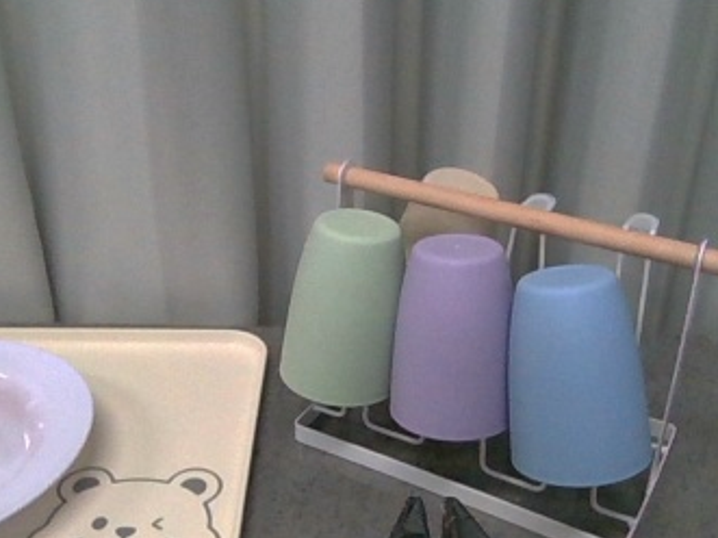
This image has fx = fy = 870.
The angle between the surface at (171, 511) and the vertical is 88 deg.
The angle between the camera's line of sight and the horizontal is 27 deg.
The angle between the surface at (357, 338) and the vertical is 8 deg.
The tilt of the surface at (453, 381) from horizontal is 78 deg.
